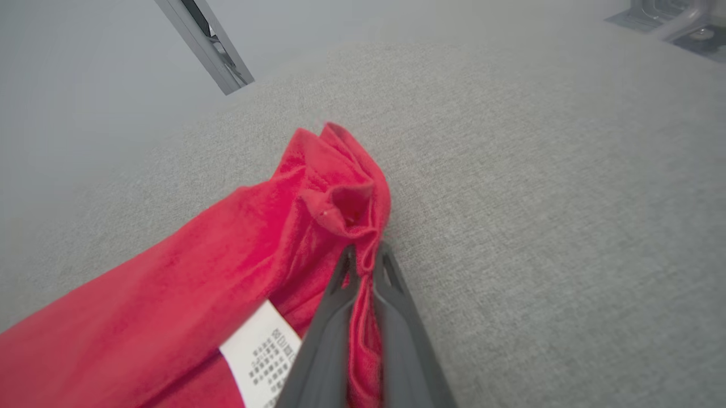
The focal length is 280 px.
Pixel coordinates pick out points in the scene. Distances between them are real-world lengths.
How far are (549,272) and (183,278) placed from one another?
6.16 inches

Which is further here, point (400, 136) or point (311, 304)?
point (400, 136)

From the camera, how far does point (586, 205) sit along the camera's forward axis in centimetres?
11.4

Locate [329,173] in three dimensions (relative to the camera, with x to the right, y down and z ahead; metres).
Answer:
(-0.015, -0.023, 0.123)

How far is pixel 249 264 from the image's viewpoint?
0.123 metres

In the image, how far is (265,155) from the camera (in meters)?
0.195

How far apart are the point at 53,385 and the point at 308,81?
0.260m

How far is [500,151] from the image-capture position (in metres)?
0.141

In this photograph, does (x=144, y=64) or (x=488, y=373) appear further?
(x=144, y=64)

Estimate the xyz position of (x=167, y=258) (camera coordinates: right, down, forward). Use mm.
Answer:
(-96, 16, 136)

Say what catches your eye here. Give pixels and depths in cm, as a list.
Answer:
- white care label (264, 352): 9.6 cm

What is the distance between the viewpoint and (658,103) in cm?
13.5

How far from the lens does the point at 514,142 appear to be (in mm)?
142

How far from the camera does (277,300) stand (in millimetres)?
113

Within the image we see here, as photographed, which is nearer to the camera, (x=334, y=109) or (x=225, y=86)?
(x=334, y=109)

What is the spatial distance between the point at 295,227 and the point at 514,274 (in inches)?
3.47

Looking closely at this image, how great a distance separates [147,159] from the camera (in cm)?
26.2

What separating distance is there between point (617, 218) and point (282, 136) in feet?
0.642
